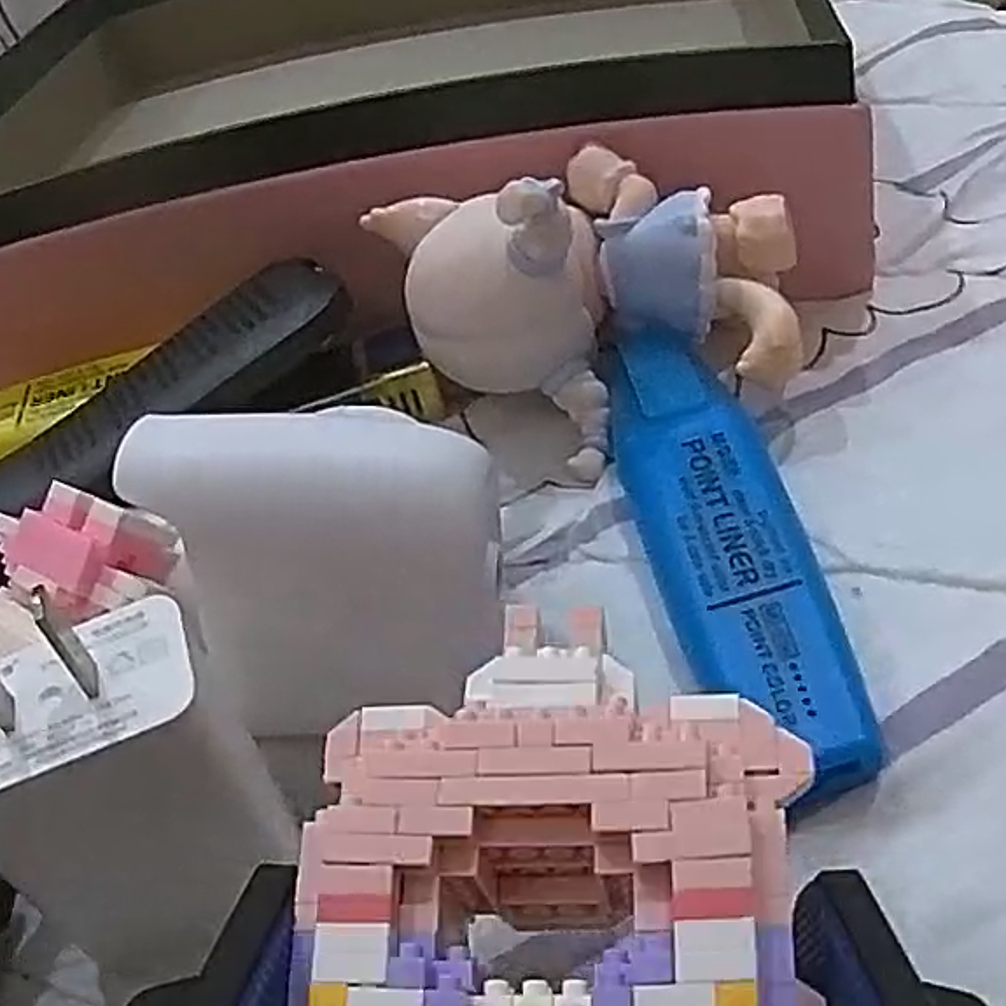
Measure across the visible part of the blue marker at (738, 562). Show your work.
Actual size ~ 2.4 cm
Edge pixels: (660, 591), (805, 538)
Apparent size = sqrt((805 - 660)**2 + (591 - 538)**2) = 154 px
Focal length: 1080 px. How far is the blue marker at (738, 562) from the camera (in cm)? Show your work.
Depth = focal length * actual size / apparent size = 1080 * 2.4 / 154 = 16.8 cm
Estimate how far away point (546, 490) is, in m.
0.203
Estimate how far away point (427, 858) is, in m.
0.107
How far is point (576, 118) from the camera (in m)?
0.200
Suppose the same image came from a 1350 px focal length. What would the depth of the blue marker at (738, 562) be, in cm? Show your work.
Depth = focal length * actual size / apparent size = 1350 * 2.4 / 154 = 21.0 cm
